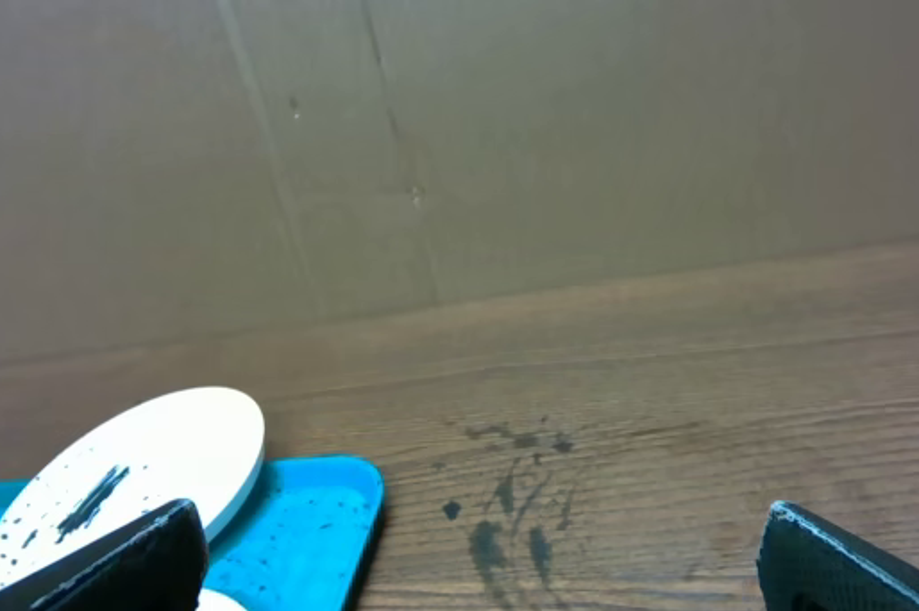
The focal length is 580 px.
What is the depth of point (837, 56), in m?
0.480
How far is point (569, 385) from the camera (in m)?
0.457
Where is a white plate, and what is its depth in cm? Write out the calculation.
Position in the image: (176, 449)
Edges: (7, 510), (261, 449)
Size in pixels = √((261 − 7)² + (510 − 449)²) = 261 px
True size ≈ 19.2 cm
Depth = focal length × true size / size in pixels = 580 × 19.2 / 261 = 42.7 cm
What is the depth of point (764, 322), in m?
0.477
